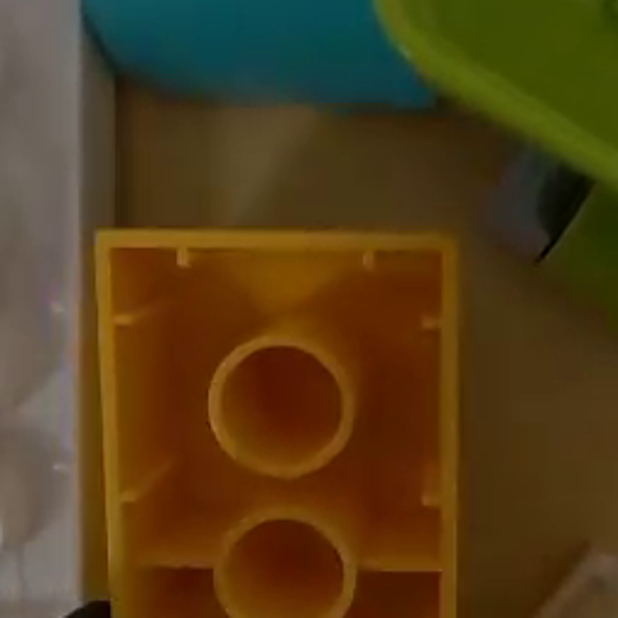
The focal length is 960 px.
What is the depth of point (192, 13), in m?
0.09
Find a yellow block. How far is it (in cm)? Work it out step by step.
Pixel: (275, 366)
Edge pixels: (109, 561), (454, 561)
Apparent span = 454 - 109 = 345 px
True span ≈ 2.8 cm
Distance = focal length * true span / apparent span = 960 * 2.8 / 345 = 7.8 cm
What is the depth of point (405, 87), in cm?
9.6
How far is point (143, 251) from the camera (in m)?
0.08
